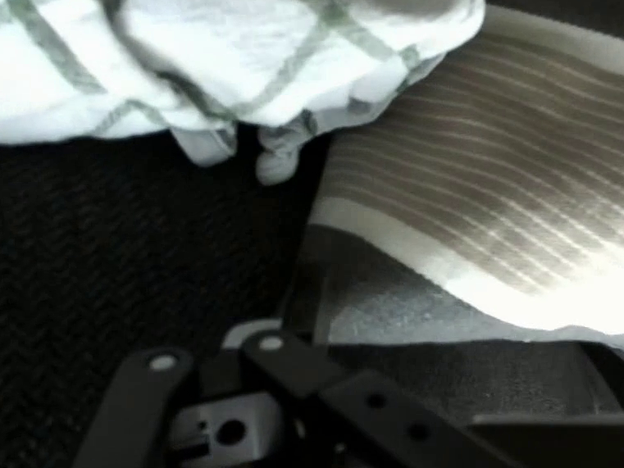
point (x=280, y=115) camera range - 16 cm
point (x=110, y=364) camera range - 15 cm
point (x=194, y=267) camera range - 17 cm
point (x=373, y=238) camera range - 17 cm
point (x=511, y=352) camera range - 23 cm
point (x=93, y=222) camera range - 16 cm
